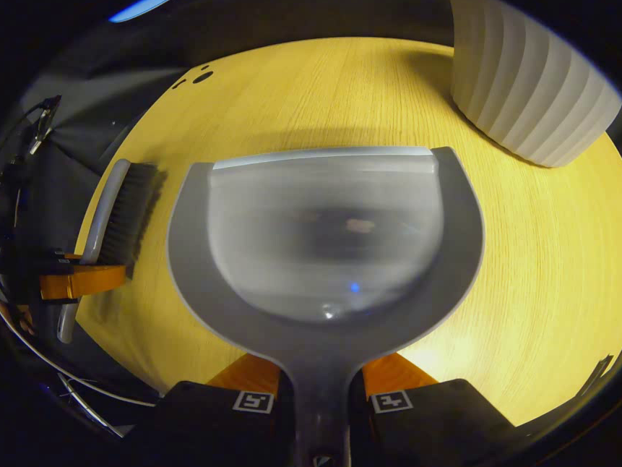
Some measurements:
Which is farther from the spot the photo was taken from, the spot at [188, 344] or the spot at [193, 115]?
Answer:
The spot at [193, 115].
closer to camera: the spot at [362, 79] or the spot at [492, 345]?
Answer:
The spot at [492, 345].
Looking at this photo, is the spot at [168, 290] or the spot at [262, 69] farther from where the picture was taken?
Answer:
The spot at [262, 69].
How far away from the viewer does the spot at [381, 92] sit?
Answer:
Roughly 23.1 cm.
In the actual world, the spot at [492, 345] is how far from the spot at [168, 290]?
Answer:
Roughly 31.8 cm.
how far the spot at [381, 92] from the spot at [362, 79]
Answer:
Roughly 4.5 cm.
